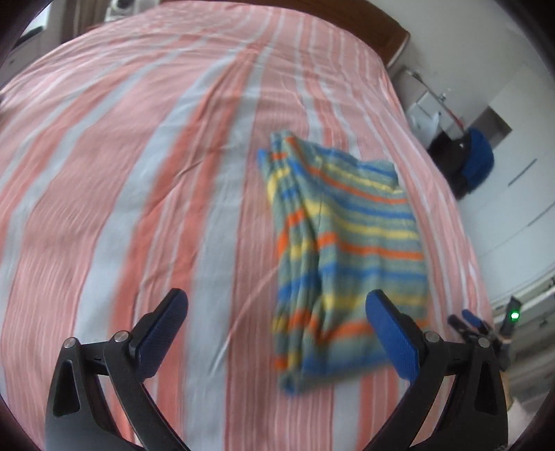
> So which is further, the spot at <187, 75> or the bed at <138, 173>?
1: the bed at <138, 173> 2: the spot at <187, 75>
2
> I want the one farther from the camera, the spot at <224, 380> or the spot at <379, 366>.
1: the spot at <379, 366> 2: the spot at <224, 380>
1
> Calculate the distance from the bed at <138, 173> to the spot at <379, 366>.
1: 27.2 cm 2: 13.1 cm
1
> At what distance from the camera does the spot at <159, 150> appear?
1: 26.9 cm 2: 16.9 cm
2
